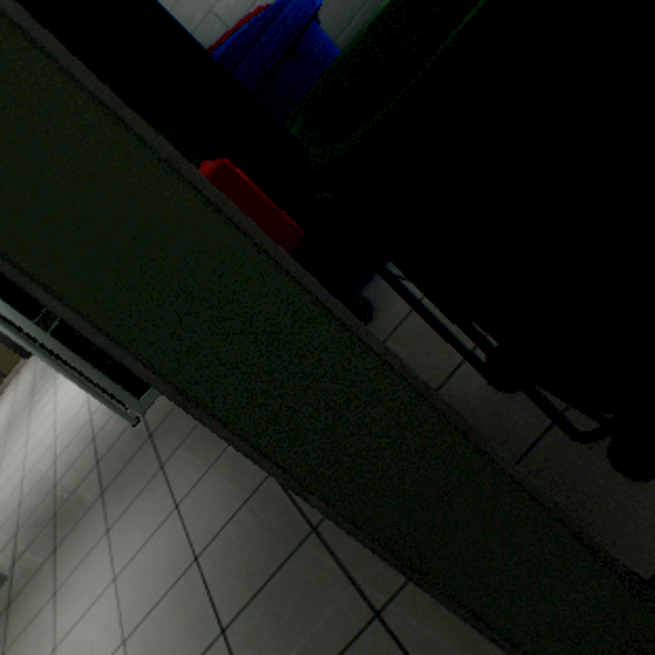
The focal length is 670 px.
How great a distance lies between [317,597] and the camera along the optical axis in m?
2.09

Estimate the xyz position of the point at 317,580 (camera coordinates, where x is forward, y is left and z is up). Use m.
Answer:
(2.14, 0.04, -0.83)

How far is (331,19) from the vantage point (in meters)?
4.29

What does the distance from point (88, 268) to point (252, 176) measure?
0.47 meters

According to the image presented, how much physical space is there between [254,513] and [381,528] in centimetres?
180

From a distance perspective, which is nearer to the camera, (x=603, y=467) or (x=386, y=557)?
(x=386, y=557)

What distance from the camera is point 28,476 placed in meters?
5.70

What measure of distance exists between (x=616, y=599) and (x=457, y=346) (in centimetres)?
83

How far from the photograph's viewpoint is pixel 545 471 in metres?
1.85

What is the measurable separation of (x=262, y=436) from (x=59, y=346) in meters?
3.66

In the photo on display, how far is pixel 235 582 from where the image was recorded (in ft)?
7.97

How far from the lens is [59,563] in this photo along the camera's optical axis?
149 inches

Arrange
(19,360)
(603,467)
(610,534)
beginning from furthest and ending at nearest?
(19,360) > (603,467) > (610,534)

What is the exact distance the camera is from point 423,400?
0.95 m

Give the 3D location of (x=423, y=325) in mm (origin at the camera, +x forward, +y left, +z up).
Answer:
(2732, -349, -9)

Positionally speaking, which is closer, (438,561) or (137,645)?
(438,561)

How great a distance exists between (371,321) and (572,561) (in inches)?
78.1

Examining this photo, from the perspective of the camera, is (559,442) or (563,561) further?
(559,442)

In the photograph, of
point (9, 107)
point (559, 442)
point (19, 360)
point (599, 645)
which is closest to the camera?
point (9, 107)

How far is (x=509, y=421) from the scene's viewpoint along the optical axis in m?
2.06

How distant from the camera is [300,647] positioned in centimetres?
198

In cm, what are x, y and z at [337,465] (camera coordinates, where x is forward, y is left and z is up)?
(92, -1, -19)

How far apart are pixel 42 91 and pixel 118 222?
154 millimetres
